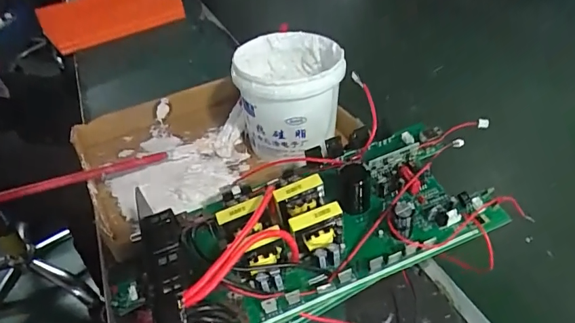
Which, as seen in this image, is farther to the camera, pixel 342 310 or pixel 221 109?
pixel 221 109

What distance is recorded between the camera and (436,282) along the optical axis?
39.0cm

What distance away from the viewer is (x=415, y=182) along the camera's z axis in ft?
1.195

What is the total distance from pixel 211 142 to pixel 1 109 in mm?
628

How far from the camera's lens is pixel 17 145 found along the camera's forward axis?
0.905 metres

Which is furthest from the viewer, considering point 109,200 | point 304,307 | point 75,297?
point 75,297

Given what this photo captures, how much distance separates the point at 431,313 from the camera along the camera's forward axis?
36.5 cm

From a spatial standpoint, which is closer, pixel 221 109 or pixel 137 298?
pixel 137 298

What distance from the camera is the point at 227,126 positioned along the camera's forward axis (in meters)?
0.554

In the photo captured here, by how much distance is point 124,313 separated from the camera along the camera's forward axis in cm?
38.4

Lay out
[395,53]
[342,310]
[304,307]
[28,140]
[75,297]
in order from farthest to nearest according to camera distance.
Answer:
[75,297] > [28,140] > [395,53] > [342,310] > [304,307]

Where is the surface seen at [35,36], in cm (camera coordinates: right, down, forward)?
(-123.6, -61.4, 214.4)

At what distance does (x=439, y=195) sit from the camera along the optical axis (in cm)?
37.1

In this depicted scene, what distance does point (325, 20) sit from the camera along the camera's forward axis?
0.711 m

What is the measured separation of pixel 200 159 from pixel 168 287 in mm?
254

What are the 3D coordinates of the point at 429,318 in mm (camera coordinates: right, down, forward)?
(117, 130, 361)

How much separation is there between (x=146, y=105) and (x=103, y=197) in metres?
0.159

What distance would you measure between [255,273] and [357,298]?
0.099m

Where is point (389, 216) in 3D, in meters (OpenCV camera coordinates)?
(0.079, 0.043, 0.339)

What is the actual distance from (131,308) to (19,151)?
0.682m

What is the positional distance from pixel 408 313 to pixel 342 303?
56 mm

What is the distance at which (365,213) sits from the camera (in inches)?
14.81
